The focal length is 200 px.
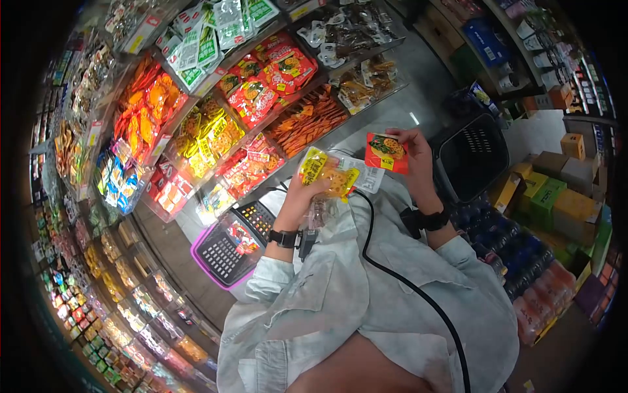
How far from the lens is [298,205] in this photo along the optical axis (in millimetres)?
394

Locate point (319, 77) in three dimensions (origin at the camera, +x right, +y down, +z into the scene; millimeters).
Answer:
(-4, -366, 517)

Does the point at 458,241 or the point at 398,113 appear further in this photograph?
the point at 398,113

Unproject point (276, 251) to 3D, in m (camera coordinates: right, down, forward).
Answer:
(-0.093, 0.107, 0.408)

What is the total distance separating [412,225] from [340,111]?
524mm

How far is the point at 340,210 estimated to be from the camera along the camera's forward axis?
1.576 ft

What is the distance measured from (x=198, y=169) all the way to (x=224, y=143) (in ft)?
0.54

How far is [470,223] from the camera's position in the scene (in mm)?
1068

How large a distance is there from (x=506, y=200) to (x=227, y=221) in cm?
213.7

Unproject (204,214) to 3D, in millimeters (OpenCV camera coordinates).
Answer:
(-600, 71, 911)

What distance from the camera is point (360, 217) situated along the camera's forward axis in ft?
1.45

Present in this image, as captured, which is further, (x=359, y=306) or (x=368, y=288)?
(x=368, y=288)

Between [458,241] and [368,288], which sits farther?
[458,241]

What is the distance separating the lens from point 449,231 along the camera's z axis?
0.35m

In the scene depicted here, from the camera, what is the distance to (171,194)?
714 mm

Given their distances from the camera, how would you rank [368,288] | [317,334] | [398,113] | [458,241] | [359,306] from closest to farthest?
[317,334] < [359,306] < [368,288] < [458,241] < [398,113]

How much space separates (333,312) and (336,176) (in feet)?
0.81

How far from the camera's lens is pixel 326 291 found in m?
0.27

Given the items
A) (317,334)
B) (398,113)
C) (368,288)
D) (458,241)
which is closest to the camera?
(317,334)

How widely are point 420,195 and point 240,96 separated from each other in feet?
1.86

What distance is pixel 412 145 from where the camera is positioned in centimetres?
35.4

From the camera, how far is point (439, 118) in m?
1.17

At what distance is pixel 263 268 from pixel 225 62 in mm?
518
